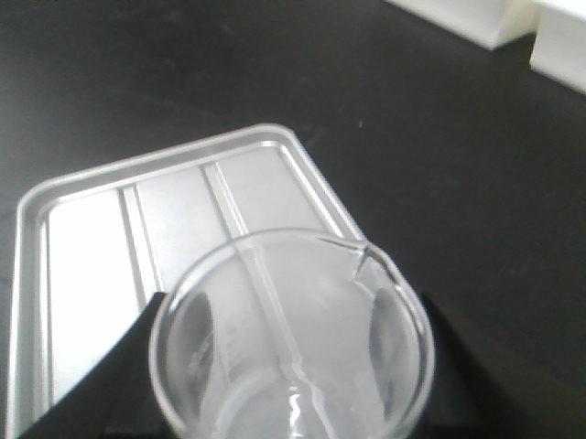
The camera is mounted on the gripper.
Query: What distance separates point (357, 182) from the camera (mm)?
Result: 243 millimeters.
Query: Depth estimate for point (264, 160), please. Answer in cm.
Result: 25.4 centimeters.
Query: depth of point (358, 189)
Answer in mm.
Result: 239 millimeters.
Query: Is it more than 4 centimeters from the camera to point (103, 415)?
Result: Yes.
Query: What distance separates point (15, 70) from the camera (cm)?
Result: 34.3 centimeters.
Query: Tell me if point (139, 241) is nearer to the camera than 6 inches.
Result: No.
